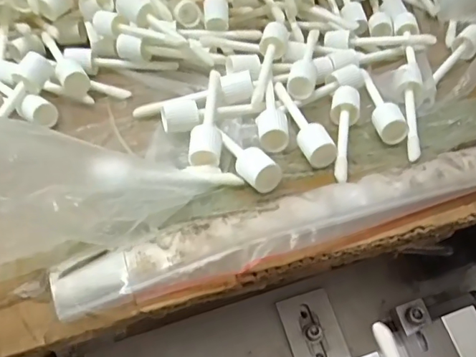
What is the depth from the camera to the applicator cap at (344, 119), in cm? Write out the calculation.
Opposite edges: (349, 85), (338, 182)
Actual size parallel to the image plane ≈ 6.0 cm
Apparent size = √((349 − 338)² + (182 − 85)²) = 98 px
Focal length ≈ 480 px
Depth = focal length × actual size / apparent size = 480 × 6.0 / 98 = 29.4 cm
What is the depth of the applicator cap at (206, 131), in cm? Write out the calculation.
Opposite edges: (212, 70), (203, 166)
Actual size parallel to the image plane ≈ 5.9 cm
Apparent size = √((212 − 203)² + (166 − 70)²) = 96 px
Depth = focal length × actual size / apparent size = 480 × 5.9 / 96 = 29.5 cm
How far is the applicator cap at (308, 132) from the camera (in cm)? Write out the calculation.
Opposite edges: (276, 82), (329, 165)
Actual size parallel to the image plane ≈ 6.2 cm
Apparent size = √((329 − 276)² + (165 − 82)²) = 98 px
Depth = focal length × actual size / apparent size = 480 × 6.2 / 98 = 30.4 cm
